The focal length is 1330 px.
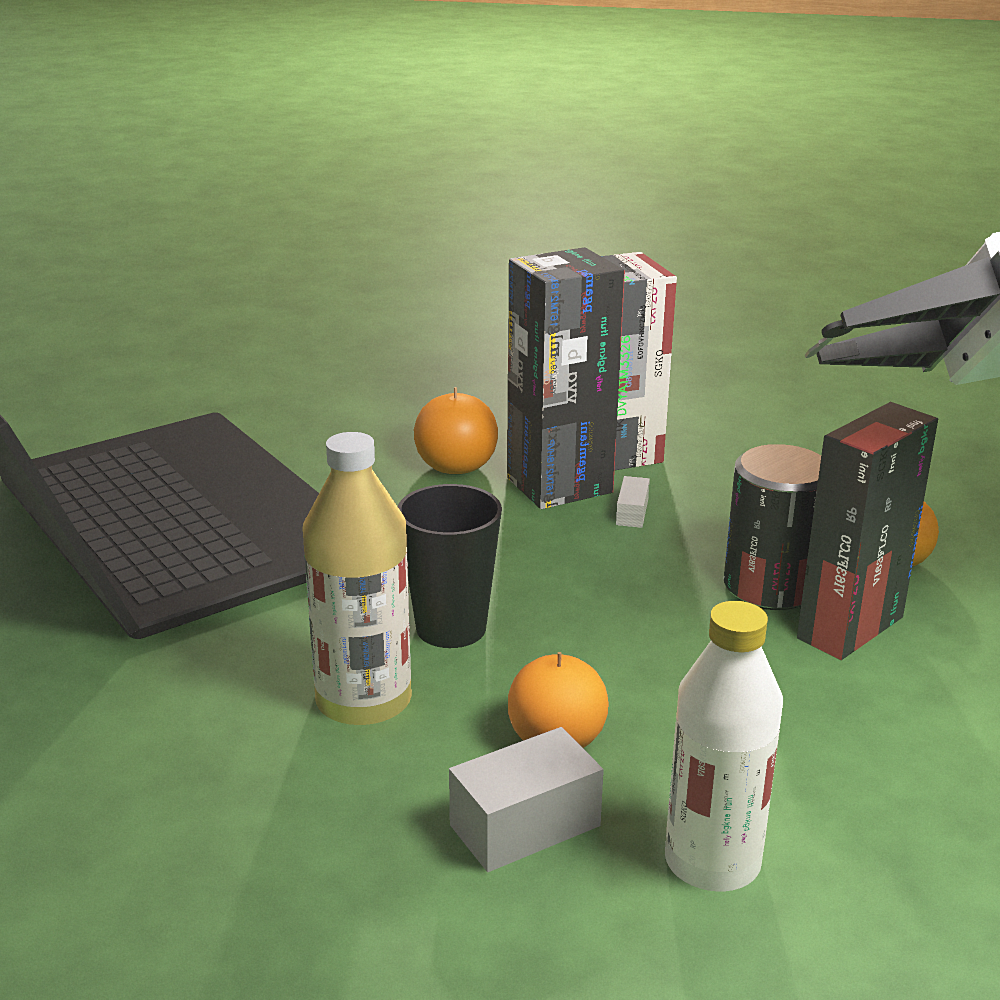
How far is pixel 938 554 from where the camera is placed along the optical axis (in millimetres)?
1104

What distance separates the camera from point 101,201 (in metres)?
2.003

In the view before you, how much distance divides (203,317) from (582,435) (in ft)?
2.034

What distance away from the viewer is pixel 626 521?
114.1cm

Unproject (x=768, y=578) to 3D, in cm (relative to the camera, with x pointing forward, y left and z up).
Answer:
(101.2, -20.4, -6.0)

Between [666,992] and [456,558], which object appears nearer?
[666,992]

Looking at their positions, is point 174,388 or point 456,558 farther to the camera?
point 174,388

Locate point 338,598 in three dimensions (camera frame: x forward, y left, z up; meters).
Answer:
(0.854, 0.103, -0.063)

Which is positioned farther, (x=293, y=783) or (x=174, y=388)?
(x=174, y=388)

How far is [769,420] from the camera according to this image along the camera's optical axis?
1333 millimetres

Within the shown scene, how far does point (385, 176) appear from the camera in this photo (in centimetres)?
213.7

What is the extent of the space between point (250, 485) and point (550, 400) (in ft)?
0.913

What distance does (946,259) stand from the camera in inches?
70.20

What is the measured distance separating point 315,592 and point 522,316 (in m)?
0.361

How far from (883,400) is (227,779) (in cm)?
82.4

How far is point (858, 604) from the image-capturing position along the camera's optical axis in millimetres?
956

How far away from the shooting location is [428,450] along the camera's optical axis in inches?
47.02

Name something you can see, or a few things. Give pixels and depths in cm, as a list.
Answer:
- cup (451, 561): 93.6 cm
- can (771, 525): 99.1 cm
